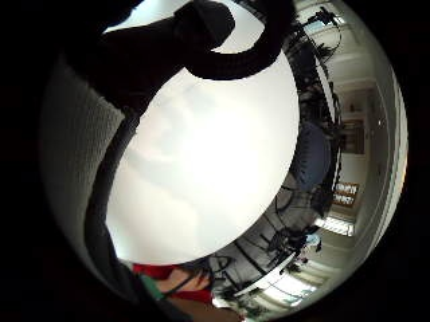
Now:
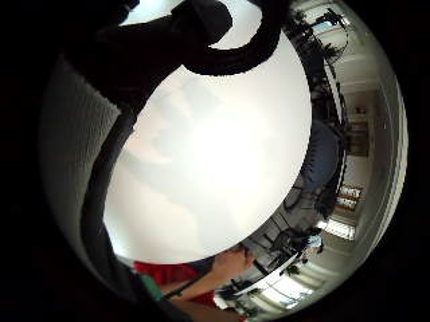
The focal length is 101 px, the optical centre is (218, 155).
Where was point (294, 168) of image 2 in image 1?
[283, 170]
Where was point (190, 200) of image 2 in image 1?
[172, 203]
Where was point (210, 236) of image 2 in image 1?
[195, 238]
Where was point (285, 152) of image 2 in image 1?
[271, 155]
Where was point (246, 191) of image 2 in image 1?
[229, 194]
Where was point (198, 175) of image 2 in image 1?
[178, 179]
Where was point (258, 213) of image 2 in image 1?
[244, 216]
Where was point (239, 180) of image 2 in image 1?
[221, 184]
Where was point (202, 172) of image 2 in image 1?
[182, 176]
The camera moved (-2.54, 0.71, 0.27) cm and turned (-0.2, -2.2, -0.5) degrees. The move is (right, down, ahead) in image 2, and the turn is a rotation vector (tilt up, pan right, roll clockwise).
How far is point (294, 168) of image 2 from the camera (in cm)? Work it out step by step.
Match in image 1: (283, 170)
Lens distortion: too large to triangulate
Depth ≈ 23.9 cm
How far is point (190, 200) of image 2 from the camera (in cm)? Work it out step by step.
Match in image 1: (172, 203)
Lens distortion: too large to triangulate
Depth ≈ 14.5 cm
